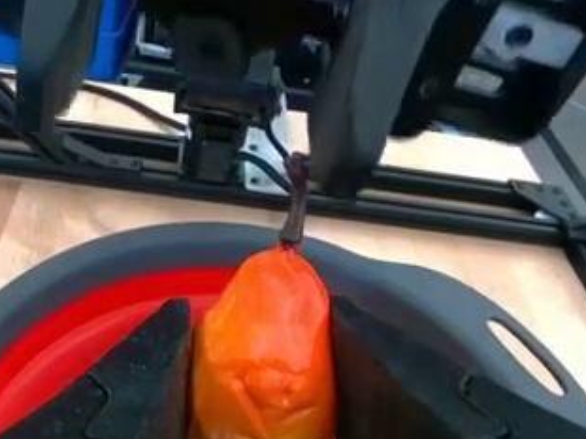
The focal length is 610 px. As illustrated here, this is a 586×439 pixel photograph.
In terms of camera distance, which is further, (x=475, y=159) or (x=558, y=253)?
(x=475, y=159)

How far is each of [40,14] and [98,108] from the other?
562 millimetres

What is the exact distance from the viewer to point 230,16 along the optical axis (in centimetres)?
16.1

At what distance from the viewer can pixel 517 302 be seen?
58.0cm

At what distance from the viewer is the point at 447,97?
0.16 m

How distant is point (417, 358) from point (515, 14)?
0.347ft

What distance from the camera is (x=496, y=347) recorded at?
0.754 ft

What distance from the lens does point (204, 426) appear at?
9.7 centimetres

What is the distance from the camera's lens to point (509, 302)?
57.8 centimetres

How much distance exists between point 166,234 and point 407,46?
5.20 inches

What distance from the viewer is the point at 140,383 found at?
2.73 inches

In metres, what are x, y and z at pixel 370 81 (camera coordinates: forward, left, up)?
(0.117, -0.014, 0.026)

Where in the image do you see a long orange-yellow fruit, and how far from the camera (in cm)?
(260,370), 9.5 cm

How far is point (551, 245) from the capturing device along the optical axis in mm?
654

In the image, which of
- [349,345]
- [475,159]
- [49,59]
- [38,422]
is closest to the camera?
[38,422]

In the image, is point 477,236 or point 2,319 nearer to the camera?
point 2,319

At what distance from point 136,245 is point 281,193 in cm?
37.2

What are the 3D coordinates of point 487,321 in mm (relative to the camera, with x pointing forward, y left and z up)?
(239, -70, -38)
